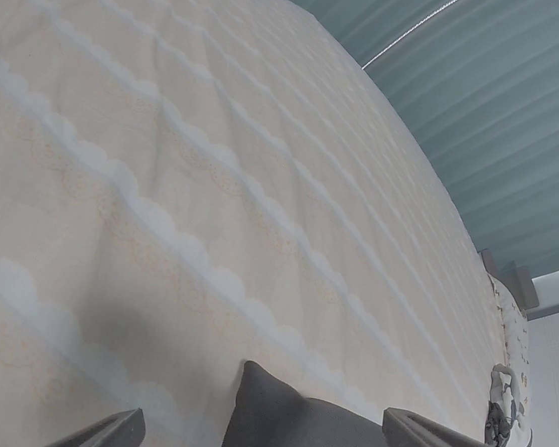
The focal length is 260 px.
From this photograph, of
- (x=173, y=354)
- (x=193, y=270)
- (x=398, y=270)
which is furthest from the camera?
(x=398, y=270)

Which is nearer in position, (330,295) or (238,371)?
(238,371)

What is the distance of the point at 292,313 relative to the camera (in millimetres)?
169

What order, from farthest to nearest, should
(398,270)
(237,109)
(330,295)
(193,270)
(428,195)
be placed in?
(428,195) → (398,270) → (237,109) → (330,295) → (193,270)

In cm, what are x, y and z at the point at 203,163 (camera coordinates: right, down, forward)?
(-5.2, -4.2, 17.8)

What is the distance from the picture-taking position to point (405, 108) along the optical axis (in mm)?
1274

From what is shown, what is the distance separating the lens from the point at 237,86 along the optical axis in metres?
0.26

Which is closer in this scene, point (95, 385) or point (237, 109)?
point (95, 385)

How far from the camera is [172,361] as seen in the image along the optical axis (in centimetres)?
10.5

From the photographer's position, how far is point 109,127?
142 millimetres

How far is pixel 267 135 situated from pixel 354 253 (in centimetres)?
14.2

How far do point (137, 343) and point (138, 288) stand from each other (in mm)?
27

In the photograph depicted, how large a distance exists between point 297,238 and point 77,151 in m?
0.16

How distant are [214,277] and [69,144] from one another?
11.3 centimetres

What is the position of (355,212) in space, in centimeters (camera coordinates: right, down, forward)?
(8.7, -1.4, 30.0)

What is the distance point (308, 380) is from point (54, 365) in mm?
148

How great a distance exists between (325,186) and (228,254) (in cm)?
15.6

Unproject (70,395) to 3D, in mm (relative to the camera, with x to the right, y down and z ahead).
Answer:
(-84, 63, 69)

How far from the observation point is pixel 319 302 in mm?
193

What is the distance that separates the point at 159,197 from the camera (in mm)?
143

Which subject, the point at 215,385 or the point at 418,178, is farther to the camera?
the point at 418,178

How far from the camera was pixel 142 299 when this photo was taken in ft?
0.36

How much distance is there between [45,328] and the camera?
0.247 ft
